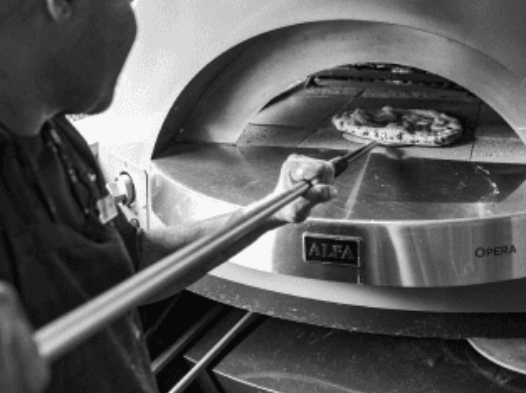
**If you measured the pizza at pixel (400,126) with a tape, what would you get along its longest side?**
I'd say 28.0 centimetres.

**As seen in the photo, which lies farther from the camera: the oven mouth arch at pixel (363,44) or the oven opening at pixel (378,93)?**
The oven opening, it's more distant.

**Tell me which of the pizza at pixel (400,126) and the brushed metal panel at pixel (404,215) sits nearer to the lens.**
The brushed metal panel is closest.

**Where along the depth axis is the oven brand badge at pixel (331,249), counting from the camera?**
It's roughly 253.6 centimetres from the lens.

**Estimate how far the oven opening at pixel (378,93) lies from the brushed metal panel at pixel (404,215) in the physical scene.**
Straight line: 85.7 centimetres.

